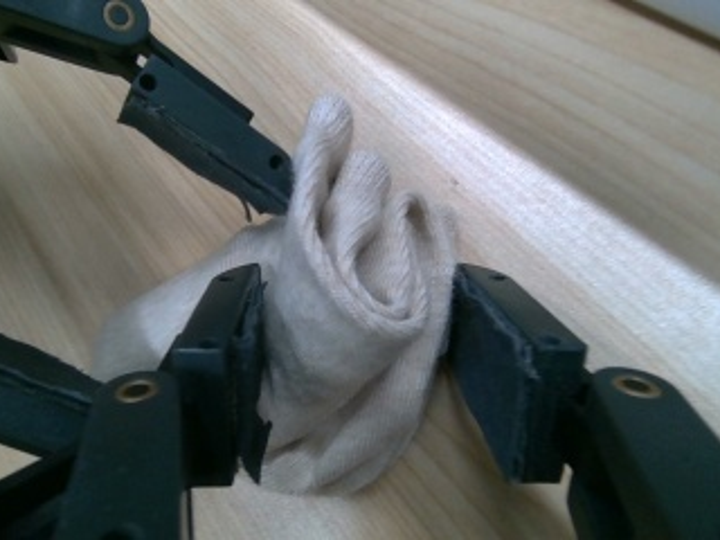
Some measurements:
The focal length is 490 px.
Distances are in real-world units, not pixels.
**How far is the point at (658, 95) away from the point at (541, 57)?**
roughly 2.8 cm

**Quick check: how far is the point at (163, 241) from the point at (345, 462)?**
roughly 8.8 cm

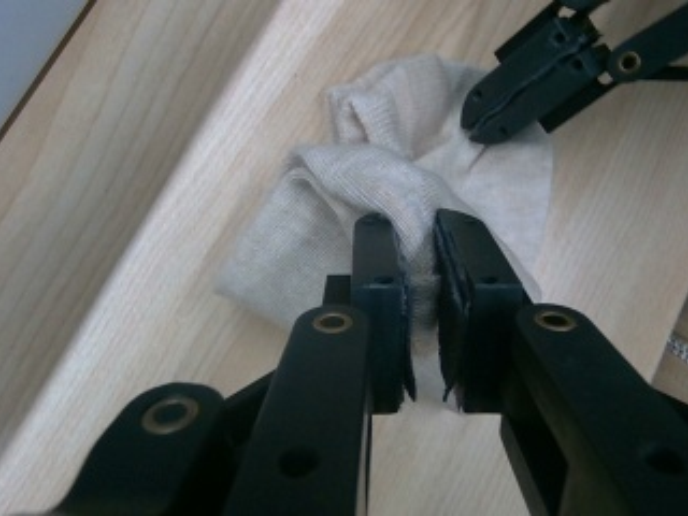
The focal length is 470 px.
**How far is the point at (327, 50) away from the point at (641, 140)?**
roughly 11.8 cm

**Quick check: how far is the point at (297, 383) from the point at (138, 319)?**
roughly 9.4 cm

